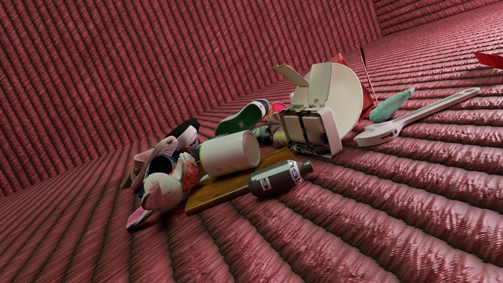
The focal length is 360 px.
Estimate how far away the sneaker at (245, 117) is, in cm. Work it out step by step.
Opposite edges: (215, 135), (268, 102)
Real size across the view ≈ 20.4 cm
Size in pixels = sqrt((268 - 215)^2 + (135 - 102)^2) = 62 px
Depth = focal length * real size / size in pixels = 360 * 20.4 / 62 = 118.5 cm
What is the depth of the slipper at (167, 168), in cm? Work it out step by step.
Opposite edges: (138, 192), (201, 171)
Real size across the view ≈ 16.6 cm
Size in pixels = sqrt((201 - 138)^2 + (192 - 171)^2) = 66 px
Depth = focal length * real size / size in pixels = 360 * 16.6 / 66 = 90.5 cm
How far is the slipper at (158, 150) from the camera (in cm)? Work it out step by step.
Opposite edges: (176, 138), (130, 186)
Real size across the view ≈ 18.6 cm
Size in pixels = sqrt((176 - 130)^2 + (186 - 138)^2) = 66 px
Depth = focal length * real size / size in pixels = 360 * 18.6 / 66 = 101.5 cm
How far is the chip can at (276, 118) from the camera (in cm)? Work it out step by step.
Opposite edges: (276, 101), (272, 134)
Real size across the view ≈ 10.2 cm
Size in pixels = sqrt((276 - 272)^2 + (134 - 101)^2) = 33 px
Depth = focal length * real size / size in pixels = 360 * 10.2 / 33 = 111.3 cm
